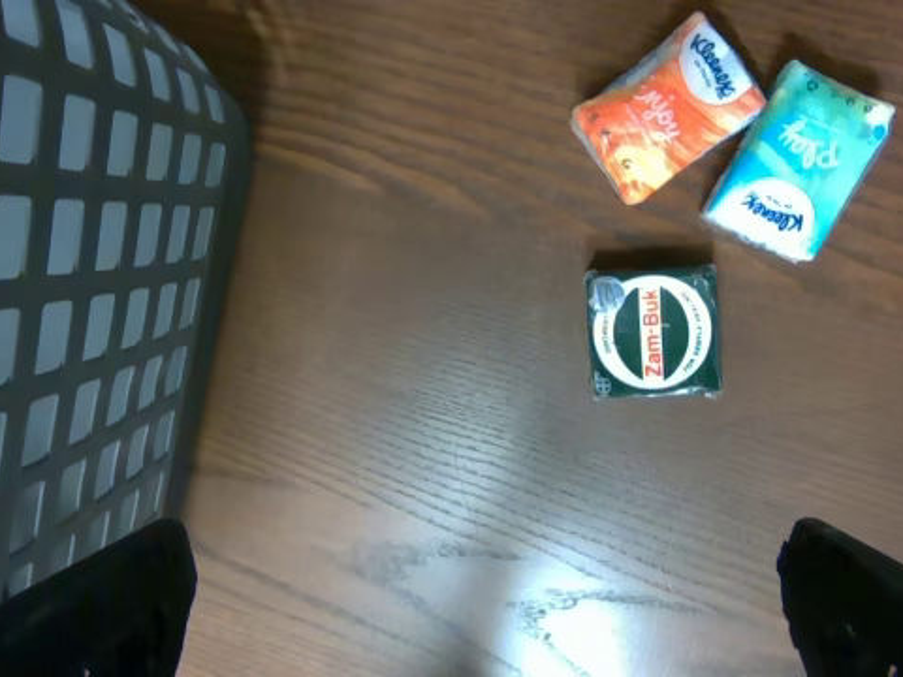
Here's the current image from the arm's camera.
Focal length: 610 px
> Would a move to the left bring the gripper in line with the green Zam-Buk box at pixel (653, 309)?
no
> What move do the gripper fingers need, in their own frame, to reach the orange Kleenex pack at pixel (687, 96)?
right by 91 millimetres / up by 50 millimetres / forward by 217 millimetres
> Before grasping the teal tissue pack at pixel (821, 130), what lateral and vertical alignment move is needed?
right by 148 millimetres / up by 38 millimetres
> Robot, how far forward along the approach axis is the green Zam-Buk box from your fingertips?
about 199 millimetres
